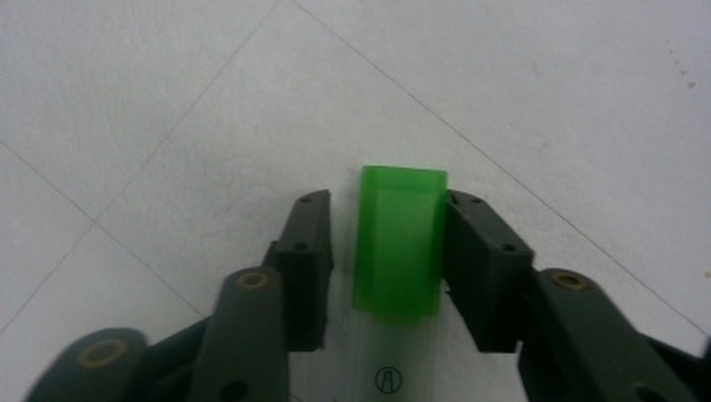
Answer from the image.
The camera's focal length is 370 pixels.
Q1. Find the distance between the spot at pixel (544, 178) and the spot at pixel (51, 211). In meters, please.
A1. 0.156

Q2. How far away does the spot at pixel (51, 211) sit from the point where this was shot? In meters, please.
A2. 0.115

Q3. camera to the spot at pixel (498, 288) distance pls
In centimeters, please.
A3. 6.9

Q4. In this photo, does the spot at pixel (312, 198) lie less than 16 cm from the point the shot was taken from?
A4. Yes.

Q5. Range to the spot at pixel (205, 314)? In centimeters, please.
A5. 11.4

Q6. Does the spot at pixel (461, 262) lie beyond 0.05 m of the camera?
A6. Yes.

